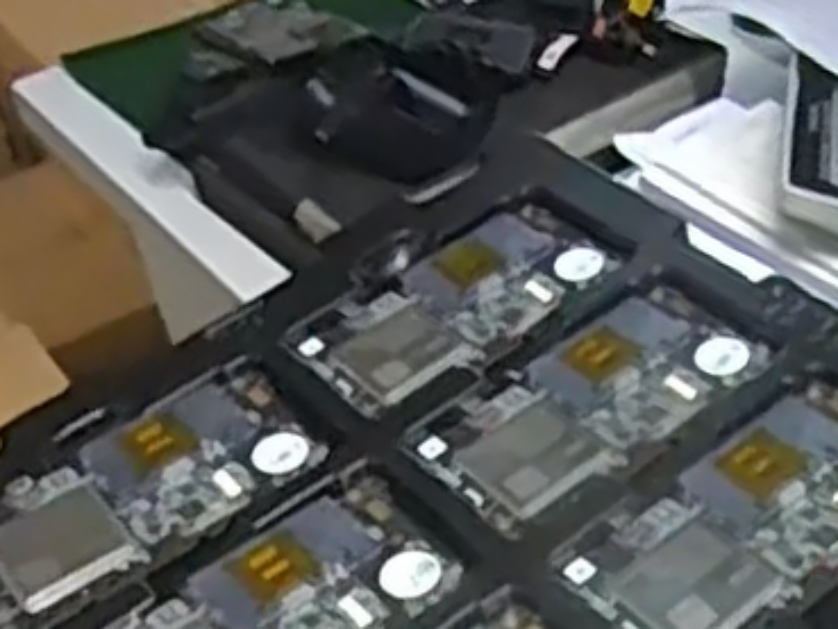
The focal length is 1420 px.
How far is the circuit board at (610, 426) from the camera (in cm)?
52.6
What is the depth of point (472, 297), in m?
0.56
